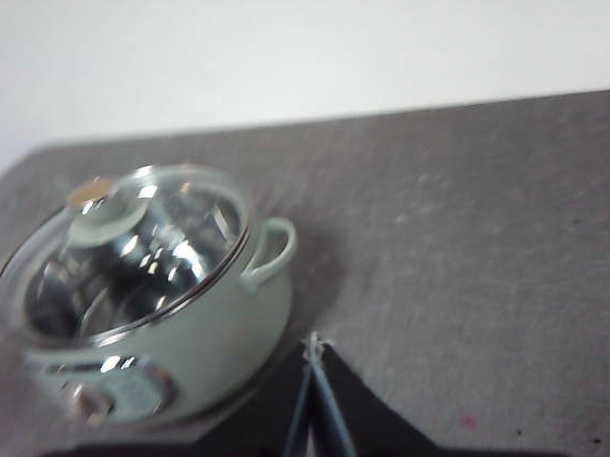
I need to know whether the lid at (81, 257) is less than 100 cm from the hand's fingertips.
yes
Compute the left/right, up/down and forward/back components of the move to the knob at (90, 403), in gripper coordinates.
left by 17.6 cm; down by 17.1 cm; forward by 20.0 cm
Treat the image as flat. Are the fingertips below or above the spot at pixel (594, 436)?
above
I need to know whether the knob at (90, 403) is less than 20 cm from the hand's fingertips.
no
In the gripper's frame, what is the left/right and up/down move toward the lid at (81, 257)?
left by 24.0 cm; down by 10.8 cm
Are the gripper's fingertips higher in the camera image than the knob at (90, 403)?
yes
